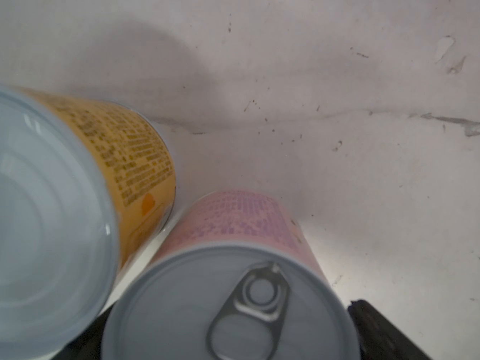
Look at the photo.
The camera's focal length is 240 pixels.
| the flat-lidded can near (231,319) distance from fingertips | 0.03 metres. |
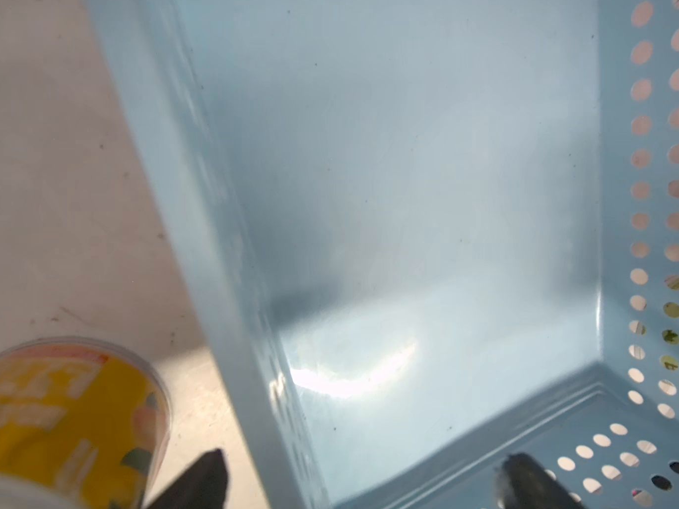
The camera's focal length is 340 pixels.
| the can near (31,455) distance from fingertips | 0.08 metres. |
